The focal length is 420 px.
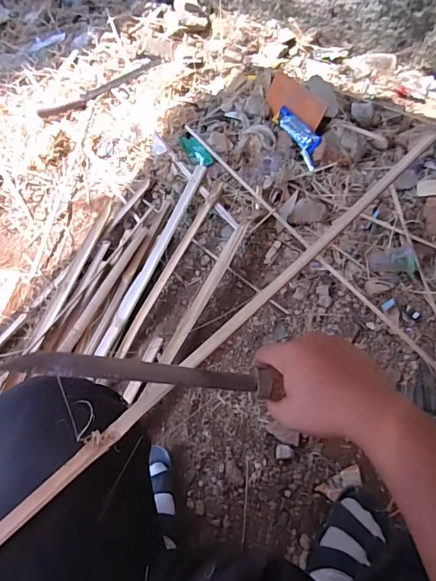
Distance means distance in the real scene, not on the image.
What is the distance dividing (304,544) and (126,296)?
580 millimetres

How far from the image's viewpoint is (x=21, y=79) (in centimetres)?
124.5

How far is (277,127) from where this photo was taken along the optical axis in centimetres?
109.1

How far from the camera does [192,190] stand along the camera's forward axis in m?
1.03

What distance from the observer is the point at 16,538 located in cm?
34.3

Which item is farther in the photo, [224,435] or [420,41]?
[420,41]

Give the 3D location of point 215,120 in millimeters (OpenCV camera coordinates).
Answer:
(-8, -457, 1118)

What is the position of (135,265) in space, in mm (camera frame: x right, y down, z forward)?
(-189, -57, 953)

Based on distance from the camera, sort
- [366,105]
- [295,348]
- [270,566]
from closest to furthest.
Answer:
[270,566] < [295,348] < [366,105]

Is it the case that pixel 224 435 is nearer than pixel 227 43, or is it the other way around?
pixel 224 435

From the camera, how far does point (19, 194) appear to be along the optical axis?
1.11m

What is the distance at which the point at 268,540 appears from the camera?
702 millimetres

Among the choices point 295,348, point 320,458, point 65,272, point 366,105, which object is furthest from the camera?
point 366,105

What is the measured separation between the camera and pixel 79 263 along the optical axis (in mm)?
974

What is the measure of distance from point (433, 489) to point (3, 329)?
899mm

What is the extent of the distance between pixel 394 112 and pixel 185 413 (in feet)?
3.23

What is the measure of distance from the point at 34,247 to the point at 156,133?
441 millimetres

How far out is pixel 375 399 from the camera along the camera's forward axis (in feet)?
1.07

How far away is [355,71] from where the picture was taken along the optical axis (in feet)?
4.08

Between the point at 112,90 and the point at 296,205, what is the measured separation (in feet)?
2.16

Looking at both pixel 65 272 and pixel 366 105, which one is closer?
pixel 65 272

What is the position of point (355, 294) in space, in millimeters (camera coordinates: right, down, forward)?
(302, 8, 913)

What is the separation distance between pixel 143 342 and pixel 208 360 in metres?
0.14
